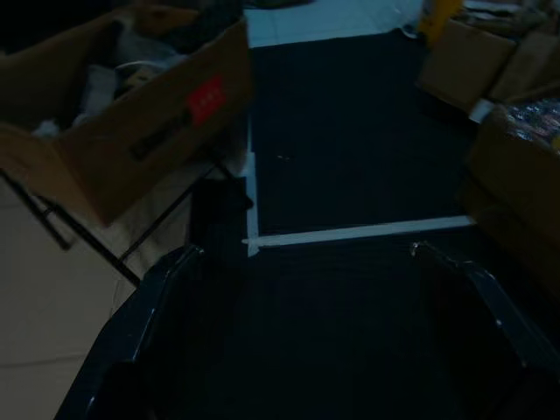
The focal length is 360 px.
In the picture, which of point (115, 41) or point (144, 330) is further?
point (115, 41)

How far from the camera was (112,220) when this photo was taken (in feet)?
1.889

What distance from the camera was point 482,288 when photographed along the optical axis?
3.06 inches

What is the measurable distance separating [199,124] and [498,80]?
38.45 inches

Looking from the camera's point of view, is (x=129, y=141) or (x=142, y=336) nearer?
(x=142, y=336)

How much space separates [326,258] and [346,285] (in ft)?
0.305

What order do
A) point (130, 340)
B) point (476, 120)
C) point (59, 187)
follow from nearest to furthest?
1. point (130, 340)
2. point (59, 187)
3. point (476, 120)

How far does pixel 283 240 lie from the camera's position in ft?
3.310

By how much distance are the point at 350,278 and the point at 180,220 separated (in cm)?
53.2

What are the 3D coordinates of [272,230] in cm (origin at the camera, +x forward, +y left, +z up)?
(103.2, 3.0, -5.9)

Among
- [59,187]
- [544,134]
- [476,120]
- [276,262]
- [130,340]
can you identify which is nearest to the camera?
[130,340]

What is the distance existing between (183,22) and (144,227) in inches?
23.11

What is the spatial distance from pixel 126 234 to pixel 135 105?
62.2 cm

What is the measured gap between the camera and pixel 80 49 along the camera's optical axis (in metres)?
0.739

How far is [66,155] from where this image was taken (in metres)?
0.476

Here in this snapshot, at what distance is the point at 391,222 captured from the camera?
102.2 centimetres

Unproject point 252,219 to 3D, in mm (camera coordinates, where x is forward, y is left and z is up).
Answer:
(1068, 91, -27)

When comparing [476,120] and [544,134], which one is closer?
[544,134]

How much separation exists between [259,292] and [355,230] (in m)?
0.322

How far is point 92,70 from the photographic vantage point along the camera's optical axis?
2.054 feet

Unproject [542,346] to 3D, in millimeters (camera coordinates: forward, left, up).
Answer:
(66, -48, -25)

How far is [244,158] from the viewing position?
4.103 ft

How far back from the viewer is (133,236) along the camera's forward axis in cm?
105.7
